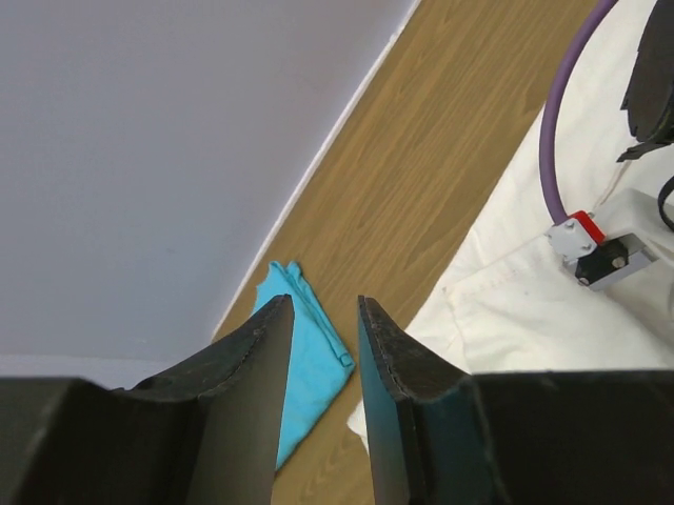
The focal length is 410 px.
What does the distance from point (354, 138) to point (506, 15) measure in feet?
0.72

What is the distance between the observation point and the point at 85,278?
55.6cm

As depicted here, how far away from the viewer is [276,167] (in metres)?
0.60

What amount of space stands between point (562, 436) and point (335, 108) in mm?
595

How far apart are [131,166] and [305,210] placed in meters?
0.23

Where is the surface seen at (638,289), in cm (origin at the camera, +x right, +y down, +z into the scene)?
(20.3, 2.1, 27.7)

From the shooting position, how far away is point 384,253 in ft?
1.52

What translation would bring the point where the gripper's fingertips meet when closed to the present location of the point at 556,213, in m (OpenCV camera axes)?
(0.113, -0.039, 0.054)

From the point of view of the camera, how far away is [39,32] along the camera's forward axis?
38.7 centimetres

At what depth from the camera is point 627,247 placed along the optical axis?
0.19 meters

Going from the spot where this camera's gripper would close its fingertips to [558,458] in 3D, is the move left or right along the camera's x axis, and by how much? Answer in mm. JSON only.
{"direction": "right", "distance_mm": 24}

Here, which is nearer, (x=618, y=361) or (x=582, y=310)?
(x=618, y=361)

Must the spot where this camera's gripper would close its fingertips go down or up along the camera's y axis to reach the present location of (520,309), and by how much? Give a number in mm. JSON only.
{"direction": "down", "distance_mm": 25}

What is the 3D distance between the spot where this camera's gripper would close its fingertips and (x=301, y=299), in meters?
0.38

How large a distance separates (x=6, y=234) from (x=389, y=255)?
0.45m

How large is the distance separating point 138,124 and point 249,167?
0.493ft

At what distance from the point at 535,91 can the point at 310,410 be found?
1.320 feet

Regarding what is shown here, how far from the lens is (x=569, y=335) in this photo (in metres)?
0.30

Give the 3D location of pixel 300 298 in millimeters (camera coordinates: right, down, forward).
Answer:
(-50, 51, 525)

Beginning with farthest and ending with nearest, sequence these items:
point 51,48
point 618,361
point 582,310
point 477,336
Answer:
point 51,48 > point 477,336 > point 582,310 > point 618,361

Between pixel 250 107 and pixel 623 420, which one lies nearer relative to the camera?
pixel 623 420

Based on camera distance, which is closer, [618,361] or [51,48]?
[618,361]

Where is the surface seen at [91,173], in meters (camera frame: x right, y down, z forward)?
(-0.294, -0.101, 0.482)

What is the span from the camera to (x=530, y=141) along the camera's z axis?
1.170 ft

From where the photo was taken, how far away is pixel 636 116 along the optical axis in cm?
16.7

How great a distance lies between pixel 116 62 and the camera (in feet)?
1.41

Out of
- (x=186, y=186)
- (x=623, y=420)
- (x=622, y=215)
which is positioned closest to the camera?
(x=623, y=420)
